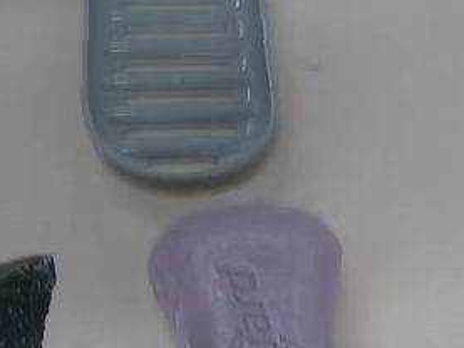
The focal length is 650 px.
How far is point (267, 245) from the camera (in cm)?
14.7
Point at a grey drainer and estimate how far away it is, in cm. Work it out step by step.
Location: (180, 92)
Edges: (87, 44), (265, 44)
Span in pixels = 265 - 87 = 178 px
Actual span ≈ 5.1 cm
Depth = focal length × actual span / span in pixels = 650 × 5.1 / 178 = 18.6 cm
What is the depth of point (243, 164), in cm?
17.1
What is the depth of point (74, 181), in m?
0.171
